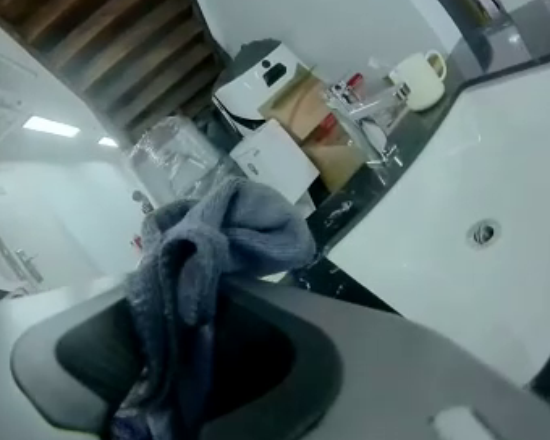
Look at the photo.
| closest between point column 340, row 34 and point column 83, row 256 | point column 340, row 34 |
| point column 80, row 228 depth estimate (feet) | 7.8 |
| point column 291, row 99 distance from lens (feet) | 3.6 |
